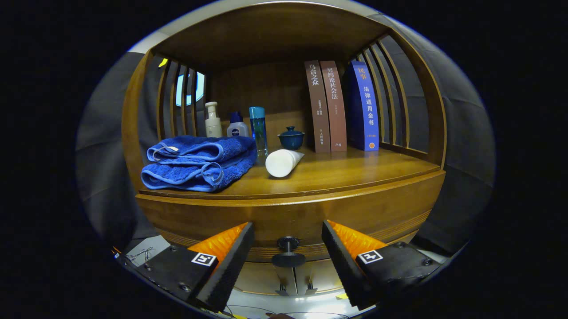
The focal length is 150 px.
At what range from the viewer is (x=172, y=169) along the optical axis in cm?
15.6

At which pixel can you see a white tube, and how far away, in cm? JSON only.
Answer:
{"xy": [282, 162], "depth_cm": 17.8}

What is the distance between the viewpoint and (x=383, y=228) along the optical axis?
0.448 feet

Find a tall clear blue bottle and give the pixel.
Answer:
[258, 129]

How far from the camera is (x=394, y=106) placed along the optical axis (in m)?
0.241

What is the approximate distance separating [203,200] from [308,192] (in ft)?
0.385

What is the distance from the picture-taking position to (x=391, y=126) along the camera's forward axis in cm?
26.8

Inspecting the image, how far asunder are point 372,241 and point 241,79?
1.878 feet

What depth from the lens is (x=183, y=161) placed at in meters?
0.158

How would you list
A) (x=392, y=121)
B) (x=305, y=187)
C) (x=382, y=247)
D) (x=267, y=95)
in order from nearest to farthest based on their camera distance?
(x=382, y=247) < (x=305, y=187) < (x=392, y=121) < (x=267, y=95)

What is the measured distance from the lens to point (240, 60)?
341 millimetres

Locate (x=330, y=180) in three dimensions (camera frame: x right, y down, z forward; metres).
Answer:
(0.050, 0.021, 0.162)

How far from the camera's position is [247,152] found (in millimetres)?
258

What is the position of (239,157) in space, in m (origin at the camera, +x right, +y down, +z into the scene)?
(-0.079, -0.015, 0.231)

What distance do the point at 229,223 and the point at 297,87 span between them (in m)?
0.474

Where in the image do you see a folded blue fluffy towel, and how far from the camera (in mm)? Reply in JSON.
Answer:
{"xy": [199, 161], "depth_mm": 163}

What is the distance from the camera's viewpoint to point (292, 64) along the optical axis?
390mm

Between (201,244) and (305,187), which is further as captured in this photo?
(305,187)

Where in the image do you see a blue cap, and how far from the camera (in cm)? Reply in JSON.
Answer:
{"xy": [235, 117], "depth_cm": 35.3}

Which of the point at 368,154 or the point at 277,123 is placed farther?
the point at 277,123

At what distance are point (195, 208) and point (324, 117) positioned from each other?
305 mm

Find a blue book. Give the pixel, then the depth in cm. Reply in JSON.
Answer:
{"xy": [364, 106], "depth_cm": 26.9}

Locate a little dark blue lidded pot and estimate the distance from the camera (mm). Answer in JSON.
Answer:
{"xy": [291, 138], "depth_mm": 352}
